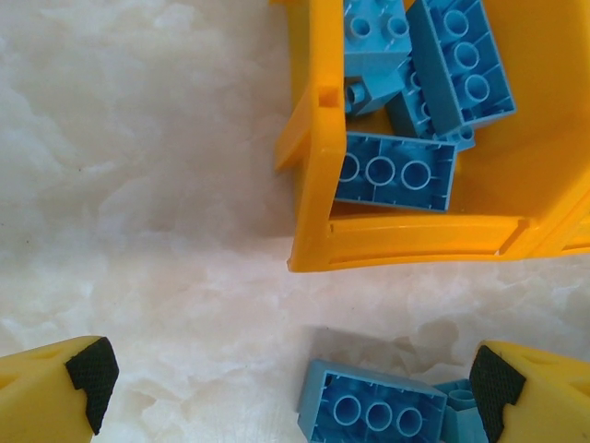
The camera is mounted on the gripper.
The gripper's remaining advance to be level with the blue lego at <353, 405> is 1.7 inches.
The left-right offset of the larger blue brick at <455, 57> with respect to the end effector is 2.9 inches to the right.
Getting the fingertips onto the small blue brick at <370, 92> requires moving 1.4 inches to the right, 2.1 inches up and 4.2 inches forward.
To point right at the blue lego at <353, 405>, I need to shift 1.1 inches to the right and 3.0 inches down.
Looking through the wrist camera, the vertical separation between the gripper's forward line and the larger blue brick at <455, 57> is 2.7 inches up.
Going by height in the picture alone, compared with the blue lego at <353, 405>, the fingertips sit higher.
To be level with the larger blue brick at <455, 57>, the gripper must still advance 4.4 inches.
